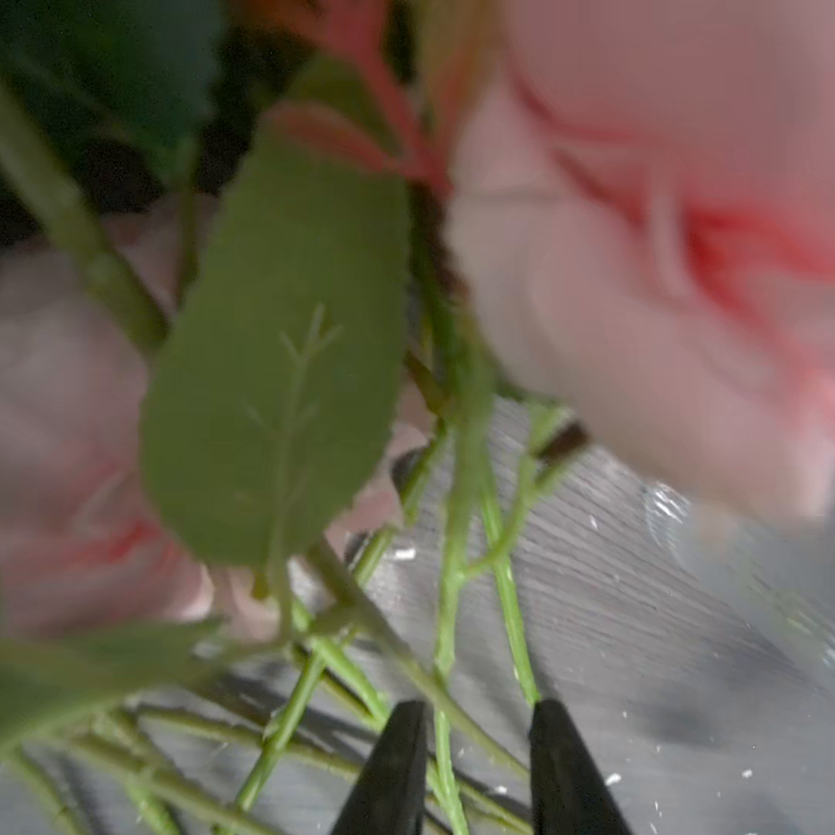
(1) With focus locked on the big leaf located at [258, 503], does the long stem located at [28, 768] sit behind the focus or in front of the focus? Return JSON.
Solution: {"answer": "behind the focus"}
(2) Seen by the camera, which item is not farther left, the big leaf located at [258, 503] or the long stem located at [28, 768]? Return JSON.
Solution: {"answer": "the big leaf"}
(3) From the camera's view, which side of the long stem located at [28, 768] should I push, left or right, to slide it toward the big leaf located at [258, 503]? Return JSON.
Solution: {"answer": "left"}
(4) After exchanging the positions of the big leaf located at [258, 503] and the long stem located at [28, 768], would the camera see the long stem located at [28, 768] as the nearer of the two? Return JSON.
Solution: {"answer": "yes"}
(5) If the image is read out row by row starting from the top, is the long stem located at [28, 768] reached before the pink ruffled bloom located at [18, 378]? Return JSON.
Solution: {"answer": "no"}
